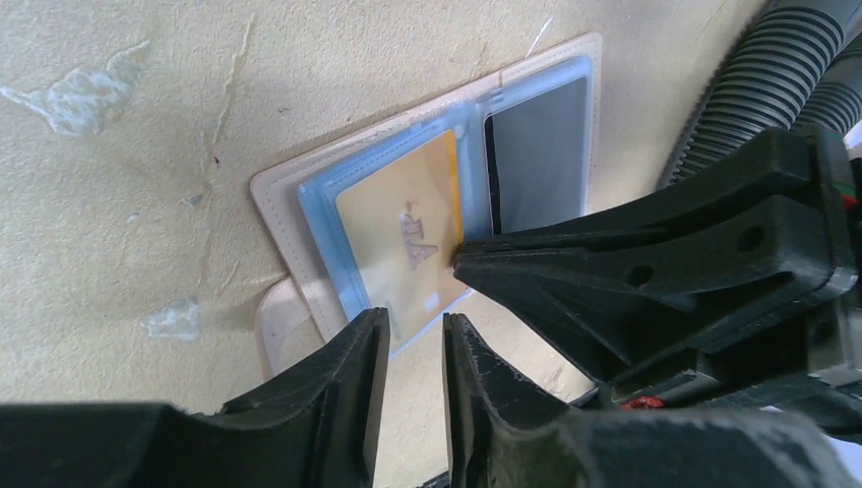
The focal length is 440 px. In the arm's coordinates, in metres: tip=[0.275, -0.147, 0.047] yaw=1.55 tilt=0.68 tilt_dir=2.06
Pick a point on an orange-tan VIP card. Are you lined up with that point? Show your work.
Orange-tan VIP card: at (399, 207)
Going straight down, the gripper lands at: (361, 266)
Error right in the image ≈ 0.019 m
Error up in the image ≈ 0.021 m
Image right, in the arm's axes = (cos(yaw), sin(yaw)) = (cos(1.55), sin(1.55)) = (0.021, 1.000)
Image up, in the arm's axes = (-sin(yaw), cos(yaw)) = (-1.000, 0.021)
Move = error right * image right + error up * image up = 0.019 * (0.021, 1.000) + 0.021 * (-1.000, 0.021) = (-0.021, 0.019) m
Goal = tip + move = (0.275, -0.147) + (-0.021, 0.019) = (0.254, -0.128) m
Distance to move = sqrt((-0.021)^2 + 0.019^2) = 0.028 m
Lined up (within 0.02 m)? 0.028 >= 0.02, so no
